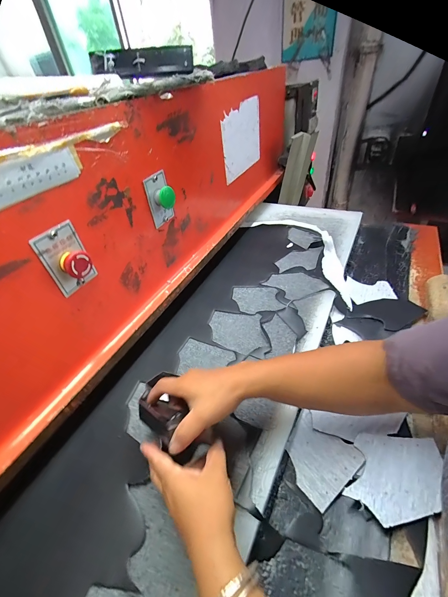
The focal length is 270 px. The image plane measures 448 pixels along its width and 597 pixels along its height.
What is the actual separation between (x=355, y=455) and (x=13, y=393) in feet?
1.54

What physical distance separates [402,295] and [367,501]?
428mm

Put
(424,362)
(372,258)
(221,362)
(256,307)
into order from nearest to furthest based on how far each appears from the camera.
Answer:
(424,362) < (221,362) < (256,307) < (372,258)

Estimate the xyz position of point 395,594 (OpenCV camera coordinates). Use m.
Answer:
(0.179, 0.309, 0.279)

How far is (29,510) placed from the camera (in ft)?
1.21

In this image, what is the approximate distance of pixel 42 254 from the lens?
337 mm

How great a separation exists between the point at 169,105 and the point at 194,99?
0.07 m

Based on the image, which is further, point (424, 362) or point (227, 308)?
point (227, 308)

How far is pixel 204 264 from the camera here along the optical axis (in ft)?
2.21

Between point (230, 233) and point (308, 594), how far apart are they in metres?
0.69

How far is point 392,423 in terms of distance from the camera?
402mm

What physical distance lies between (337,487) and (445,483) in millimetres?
164

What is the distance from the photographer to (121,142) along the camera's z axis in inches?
15.70

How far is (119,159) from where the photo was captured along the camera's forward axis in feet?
1.33

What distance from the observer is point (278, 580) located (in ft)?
1.02

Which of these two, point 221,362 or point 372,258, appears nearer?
point 221,362

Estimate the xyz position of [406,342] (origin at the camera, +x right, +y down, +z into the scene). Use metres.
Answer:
(0.217, 0.052, 0.317)

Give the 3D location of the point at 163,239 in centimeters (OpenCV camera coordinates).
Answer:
(-12.2, -11.9, 54.0)

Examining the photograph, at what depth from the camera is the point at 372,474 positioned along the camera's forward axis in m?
0.36

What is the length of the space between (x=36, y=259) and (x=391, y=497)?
53.2 centimetres

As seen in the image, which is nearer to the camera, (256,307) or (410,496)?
(410,496)

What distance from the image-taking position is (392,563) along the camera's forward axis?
0.969 ft

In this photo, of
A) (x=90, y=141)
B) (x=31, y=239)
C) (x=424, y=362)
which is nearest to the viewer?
(x=424, y=362)
